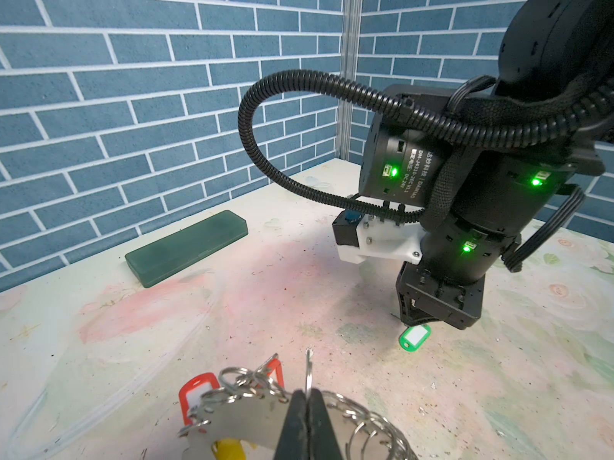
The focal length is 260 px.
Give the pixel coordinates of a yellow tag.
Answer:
(230, 448)

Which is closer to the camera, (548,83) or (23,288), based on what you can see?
(548,83)

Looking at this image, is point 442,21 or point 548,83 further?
point 442,21

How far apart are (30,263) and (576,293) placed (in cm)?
86.0

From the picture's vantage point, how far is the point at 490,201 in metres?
0.177

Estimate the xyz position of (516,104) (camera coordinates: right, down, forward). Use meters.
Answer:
(0.112, -0.061, 0.144)

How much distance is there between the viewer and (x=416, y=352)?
30.1 centimetres

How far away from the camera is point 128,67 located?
1.419 feet

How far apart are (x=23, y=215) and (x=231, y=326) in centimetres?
37.6

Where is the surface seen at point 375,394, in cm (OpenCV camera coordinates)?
(7.3, 16.3, 26.1)

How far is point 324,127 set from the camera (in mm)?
819

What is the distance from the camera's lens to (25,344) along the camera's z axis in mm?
312

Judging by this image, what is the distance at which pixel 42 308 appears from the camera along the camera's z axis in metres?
0.358

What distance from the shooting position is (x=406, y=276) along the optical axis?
228 mm

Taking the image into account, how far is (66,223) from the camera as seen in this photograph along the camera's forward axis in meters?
0.443

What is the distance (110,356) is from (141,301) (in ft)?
0.275

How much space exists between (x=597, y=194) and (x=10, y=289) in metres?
1.073

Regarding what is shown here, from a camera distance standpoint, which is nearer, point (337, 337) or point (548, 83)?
point (548, 83)
